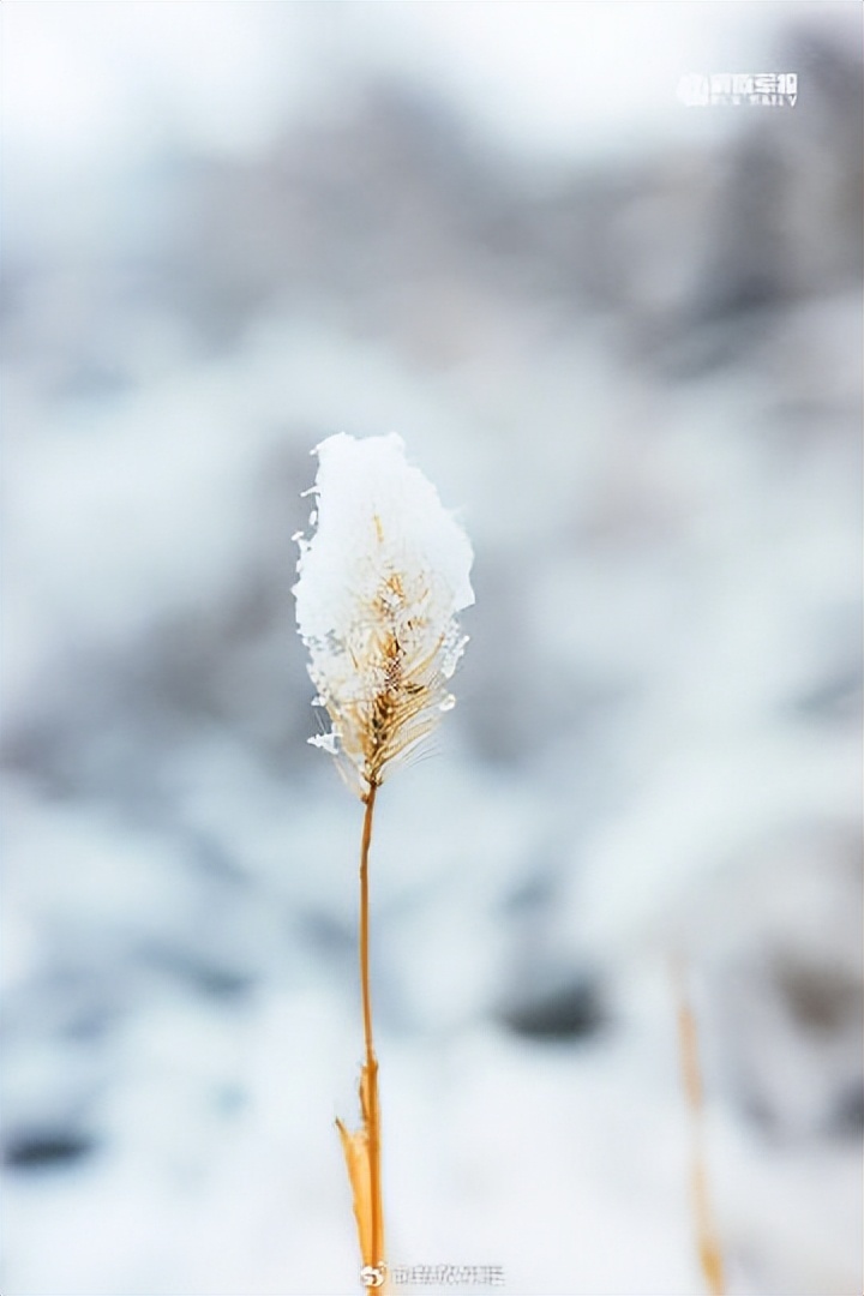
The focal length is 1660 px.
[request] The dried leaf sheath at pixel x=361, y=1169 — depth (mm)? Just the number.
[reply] 253
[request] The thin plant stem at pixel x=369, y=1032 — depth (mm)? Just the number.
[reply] 255
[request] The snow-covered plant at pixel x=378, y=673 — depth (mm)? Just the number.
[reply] 250
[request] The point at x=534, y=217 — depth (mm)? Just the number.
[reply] 258
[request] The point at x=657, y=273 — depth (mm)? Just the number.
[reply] 259
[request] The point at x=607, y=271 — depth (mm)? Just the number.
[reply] 259
